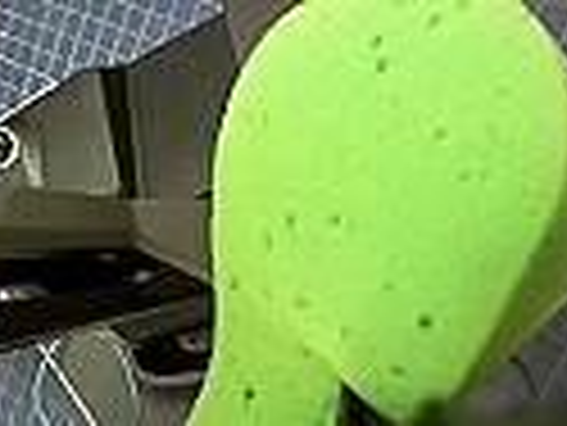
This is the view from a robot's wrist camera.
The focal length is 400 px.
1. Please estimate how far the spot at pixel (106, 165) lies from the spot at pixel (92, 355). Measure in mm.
231
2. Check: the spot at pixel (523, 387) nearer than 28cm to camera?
No.
